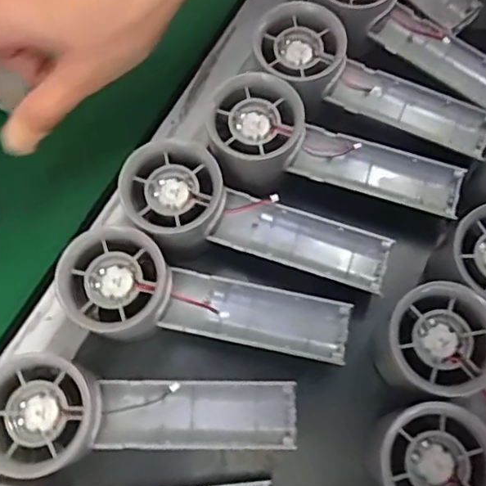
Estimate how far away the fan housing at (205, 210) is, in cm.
31.3
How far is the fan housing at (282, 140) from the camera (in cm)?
33.1
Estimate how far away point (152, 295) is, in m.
0.29
